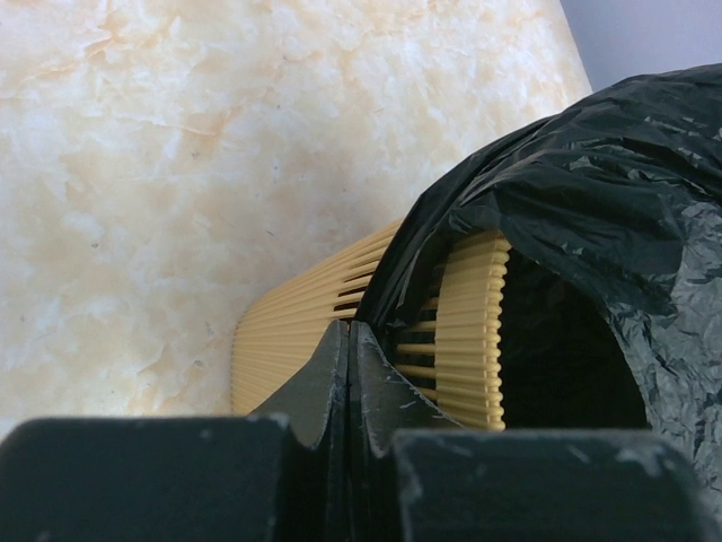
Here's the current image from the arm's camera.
How far are the spot at (169, 198) and the spot at (219, 111) from each other, in centimeters? Number only.
8.4

The spot at (376, 221) or the spot at (219, 111): which one is farther away from the camera?
spot at (376, 221)

Which one is closer to the lens, the spot at (331, 147) or the spot at (606, 81), in this image?
spot at (331, 147)

So how far is the spot at (252, 250) from the spot at (606, 81), in centimeters? Number only.
57.1

Range to the spot at (252, 250), in centimeters? Number only.
38.9

Distance of the spot at (376, 221) relative to the spot at (377, 105), in centimeters? Number only.
11.6

